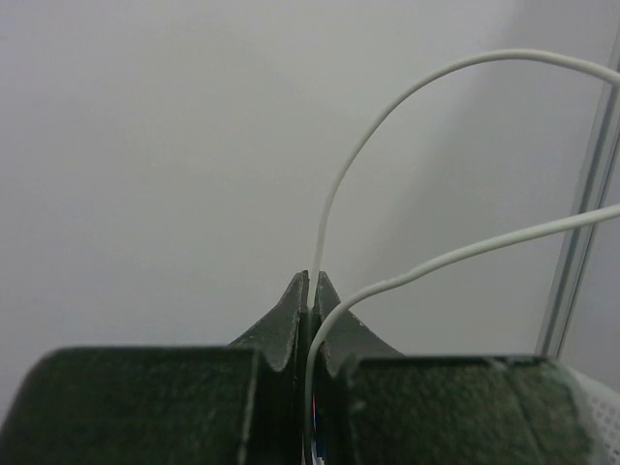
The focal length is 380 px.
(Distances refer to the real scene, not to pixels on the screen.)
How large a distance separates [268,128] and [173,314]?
15.3 centimetres

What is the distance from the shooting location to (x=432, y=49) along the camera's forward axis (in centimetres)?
33.8

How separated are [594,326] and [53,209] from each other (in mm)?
701

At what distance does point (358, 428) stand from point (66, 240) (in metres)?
0.249

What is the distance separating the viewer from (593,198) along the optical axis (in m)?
0.543

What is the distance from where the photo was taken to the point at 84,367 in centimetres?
3.2

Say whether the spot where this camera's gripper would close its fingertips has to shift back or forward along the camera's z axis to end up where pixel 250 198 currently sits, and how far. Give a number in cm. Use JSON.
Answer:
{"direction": "forward", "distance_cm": 13.4}

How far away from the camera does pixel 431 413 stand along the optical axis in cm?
3.0

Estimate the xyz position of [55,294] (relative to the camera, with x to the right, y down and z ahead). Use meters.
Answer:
(-0.160, 0.037, 0.230)

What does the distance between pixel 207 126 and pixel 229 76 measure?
3.7cm

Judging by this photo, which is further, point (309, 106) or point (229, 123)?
point (309, 106)

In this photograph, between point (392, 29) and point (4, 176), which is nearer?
point (4, 176)

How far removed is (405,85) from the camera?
0.333m

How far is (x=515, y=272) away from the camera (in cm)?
51.7

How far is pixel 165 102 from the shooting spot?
0.775 feet

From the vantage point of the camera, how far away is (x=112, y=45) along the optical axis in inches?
8.42

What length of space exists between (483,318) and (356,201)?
28.9 centimetres

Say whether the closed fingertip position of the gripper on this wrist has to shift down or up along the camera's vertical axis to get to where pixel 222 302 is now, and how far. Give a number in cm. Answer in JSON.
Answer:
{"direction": "down", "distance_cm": 3.5}

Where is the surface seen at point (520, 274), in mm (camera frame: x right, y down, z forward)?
(286, 57, 525)

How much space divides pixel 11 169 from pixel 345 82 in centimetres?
22.9

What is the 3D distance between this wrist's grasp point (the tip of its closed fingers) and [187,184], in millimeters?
146

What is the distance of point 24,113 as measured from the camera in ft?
0.657

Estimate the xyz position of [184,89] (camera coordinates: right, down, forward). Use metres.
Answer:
(-0.084, -0.092, 0.241)

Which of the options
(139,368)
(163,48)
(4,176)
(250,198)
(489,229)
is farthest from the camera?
(489,229)

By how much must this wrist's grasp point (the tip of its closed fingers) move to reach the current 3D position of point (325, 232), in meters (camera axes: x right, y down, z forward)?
(0.010, -0.019, 0.179)

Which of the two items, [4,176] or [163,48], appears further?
[163,48]

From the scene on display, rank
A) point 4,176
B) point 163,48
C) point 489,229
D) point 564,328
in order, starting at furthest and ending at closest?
1. point 564,328
2. point 489,229
3. point 163,48
4. point 4,176
